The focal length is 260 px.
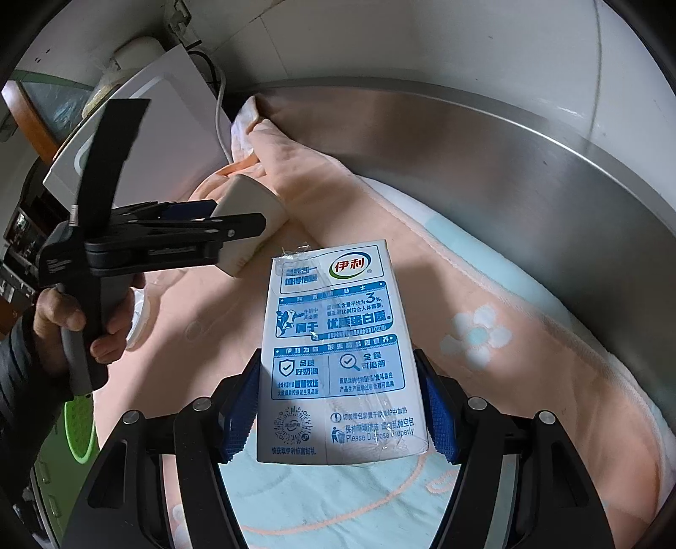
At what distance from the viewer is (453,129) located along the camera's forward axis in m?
0.120

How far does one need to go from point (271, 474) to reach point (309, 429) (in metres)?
0.109

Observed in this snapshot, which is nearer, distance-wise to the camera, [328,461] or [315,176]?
[328,461]

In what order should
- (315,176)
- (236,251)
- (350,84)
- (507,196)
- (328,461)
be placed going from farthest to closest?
(315,176) → (236,251) → (350,84) → (507,196) → (328,461)

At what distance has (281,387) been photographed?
0.093m

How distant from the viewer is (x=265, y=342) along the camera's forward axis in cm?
10.6

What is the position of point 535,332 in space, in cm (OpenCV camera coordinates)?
(12.3, 2.8, 12.6)

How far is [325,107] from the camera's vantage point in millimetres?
200

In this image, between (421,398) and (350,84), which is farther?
(350,84)

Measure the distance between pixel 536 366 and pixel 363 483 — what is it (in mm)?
128

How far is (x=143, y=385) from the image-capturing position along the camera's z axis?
21.7 centimetres

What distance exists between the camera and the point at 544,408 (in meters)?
0.103

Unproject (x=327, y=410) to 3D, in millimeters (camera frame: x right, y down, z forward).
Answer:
(-4, 43, 85)

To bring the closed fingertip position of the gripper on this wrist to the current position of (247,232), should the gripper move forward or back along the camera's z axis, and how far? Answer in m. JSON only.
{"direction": "forward", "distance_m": 0.051}

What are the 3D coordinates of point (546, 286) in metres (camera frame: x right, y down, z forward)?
(0.143, -0.001, 0.136)

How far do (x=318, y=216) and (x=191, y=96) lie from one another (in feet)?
0.936

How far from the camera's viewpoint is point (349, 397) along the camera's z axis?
0.282ft

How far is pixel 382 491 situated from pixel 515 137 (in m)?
0.213

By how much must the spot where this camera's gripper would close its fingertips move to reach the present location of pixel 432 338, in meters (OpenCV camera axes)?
(0.057, -0.005, 0.021)

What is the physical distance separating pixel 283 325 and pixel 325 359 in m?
0.025

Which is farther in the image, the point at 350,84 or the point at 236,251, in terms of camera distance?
the point at 236,251

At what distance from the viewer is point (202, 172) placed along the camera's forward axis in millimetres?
348

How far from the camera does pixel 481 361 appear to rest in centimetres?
13.3

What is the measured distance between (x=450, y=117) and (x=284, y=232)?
0.187 meters

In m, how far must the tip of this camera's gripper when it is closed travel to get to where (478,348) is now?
0.084

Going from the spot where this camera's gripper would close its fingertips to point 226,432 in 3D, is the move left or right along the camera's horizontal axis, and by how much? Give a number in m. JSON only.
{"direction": "left", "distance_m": 0.034}

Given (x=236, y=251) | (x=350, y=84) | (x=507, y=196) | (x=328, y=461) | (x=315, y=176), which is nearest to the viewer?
(x=328, y=461)
